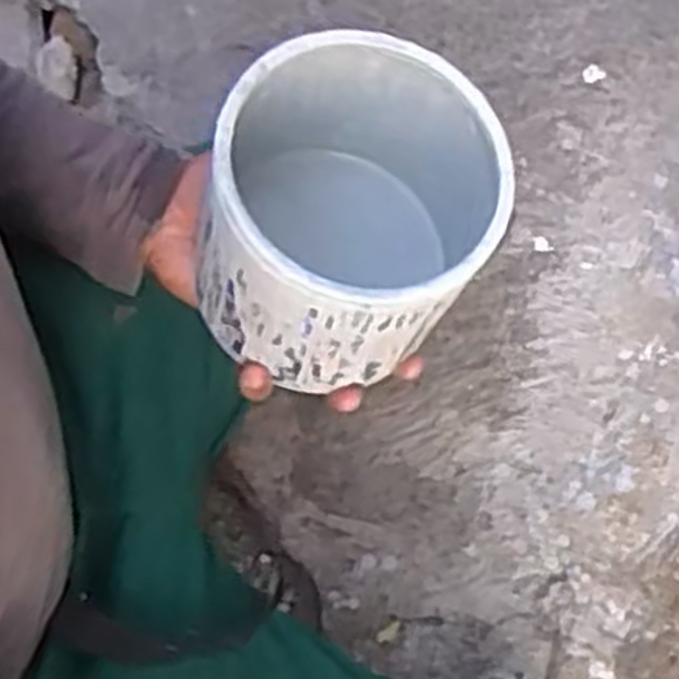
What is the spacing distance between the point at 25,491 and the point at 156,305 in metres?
0.197

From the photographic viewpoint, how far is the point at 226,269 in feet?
1.579

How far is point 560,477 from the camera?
80.6 cm

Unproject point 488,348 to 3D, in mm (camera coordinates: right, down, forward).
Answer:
(118, 7, 849)

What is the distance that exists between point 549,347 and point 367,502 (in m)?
0.185

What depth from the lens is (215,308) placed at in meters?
0.523

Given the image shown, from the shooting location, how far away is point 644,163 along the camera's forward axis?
88.7cm

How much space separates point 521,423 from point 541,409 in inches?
0.75

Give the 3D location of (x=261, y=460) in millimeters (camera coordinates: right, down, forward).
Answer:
(-58, 93, 850)

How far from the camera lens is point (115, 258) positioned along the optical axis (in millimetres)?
581

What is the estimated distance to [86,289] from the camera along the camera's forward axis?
0.611 m

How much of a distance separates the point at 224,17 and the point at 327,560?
1.573ft

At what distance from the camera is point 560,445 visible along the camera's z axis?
815 millimetres

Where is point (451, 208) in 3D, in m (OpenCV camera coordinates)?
(0.060, -0.069, 0.569)

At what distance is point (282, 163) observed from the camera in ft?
1.854

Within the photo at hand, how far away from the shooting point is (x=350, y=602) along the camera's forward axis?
31.78 inches

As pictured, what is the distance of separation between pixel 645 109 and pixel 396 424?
344mm
